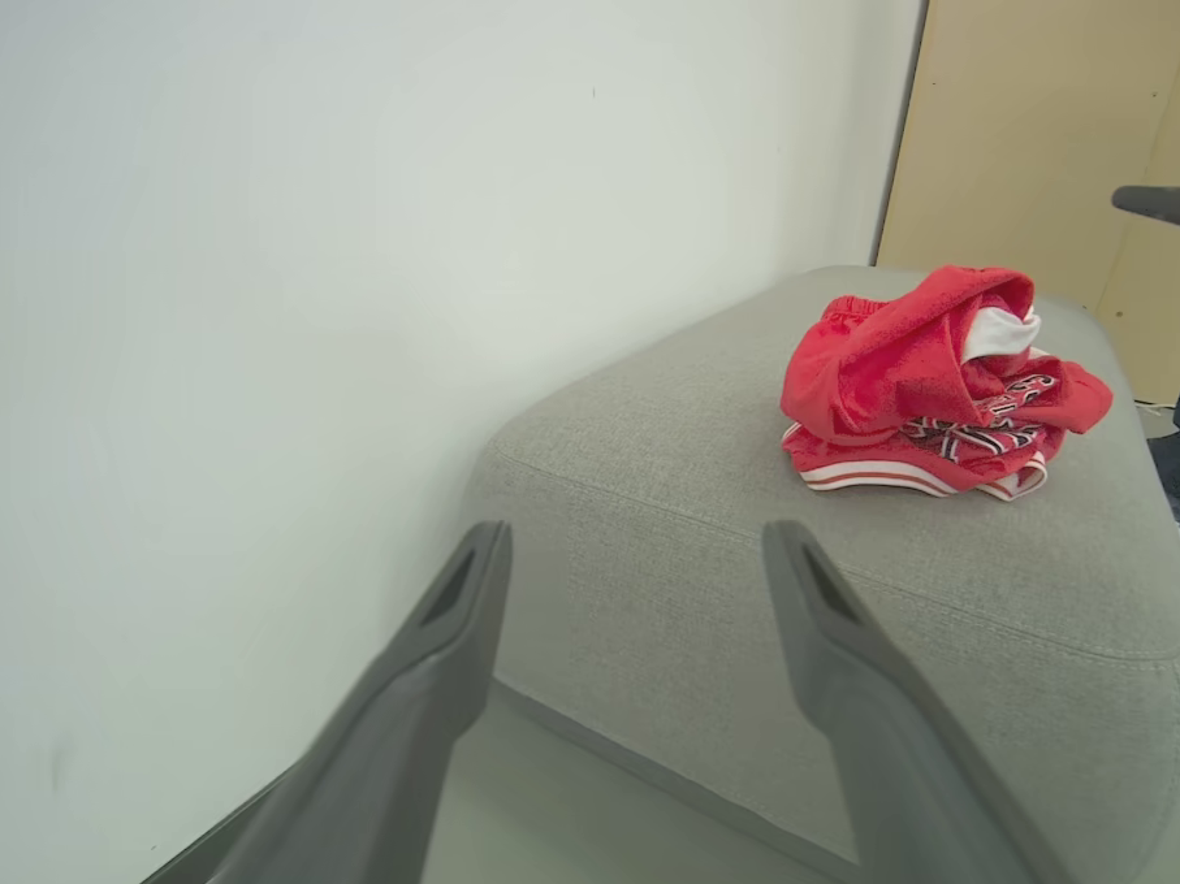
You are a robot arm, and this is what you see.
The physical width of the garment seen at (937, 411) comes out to 14.4 cm.
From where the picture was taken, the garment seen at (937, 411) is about 37.5 cm away.
